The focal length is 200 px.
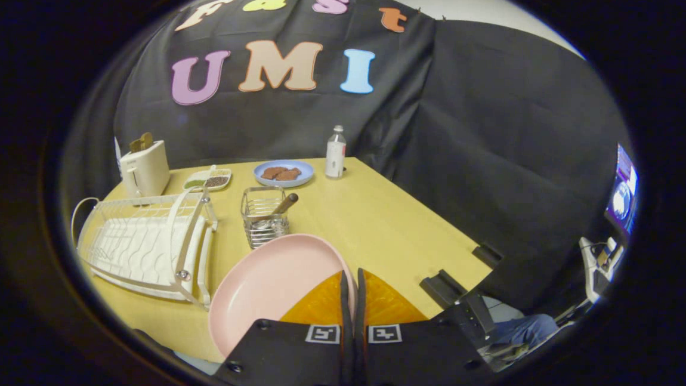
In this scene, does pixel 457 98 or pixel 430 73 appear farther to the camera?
pixel 430 73

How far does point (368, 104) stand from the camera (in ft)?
2.928

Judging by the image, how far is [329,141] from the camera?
0.626 meters

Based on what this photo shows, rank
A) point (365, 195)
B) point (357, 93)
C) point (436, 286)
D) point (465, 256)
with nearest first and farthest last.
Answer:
point (436, 286), point (465, 256), point (365, 195), point (357, 93)

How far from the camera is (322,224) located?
45.3 centimetres

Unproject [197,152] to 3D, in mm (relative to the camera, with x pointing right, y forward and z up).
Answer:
(-697, 725, 223)

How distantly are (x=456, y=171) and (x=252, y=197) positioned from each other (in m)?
0.889

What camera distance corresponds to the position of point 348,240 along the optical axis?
406 mm

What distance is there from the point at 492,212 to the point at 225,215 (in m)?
0.982

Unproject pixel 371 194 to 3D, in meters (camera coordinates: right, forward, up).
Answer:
(0.088, 0.604, -0.004)

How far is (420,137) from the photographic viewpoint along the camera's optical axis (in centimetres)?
102.0

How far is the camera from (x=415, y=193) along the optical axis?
1.123 m

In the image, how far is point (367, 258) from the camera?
358 millimetres

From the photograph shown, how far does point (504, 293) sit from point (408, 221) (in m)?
0.715

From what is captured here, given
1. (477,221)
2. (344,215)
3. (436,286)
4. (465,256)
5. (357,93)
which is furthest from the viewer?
(357,93)

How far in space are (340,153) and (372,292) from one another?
575 millimetres

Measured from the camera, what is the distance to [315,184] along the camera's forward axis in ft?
2.105

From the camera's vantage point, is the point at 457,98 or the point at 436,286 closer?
the point at 436,286

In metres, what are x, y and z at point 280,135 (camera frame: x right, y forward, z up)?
(-0.294, 0.847, 0.309)

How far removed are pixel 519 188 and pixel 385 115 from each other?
2.606 ft

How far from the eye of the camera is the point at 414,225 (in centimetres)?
46.5

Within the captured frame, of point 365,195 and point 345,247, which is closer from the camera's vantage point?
point 345,247

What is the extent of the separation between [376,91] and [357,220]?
79.5cm
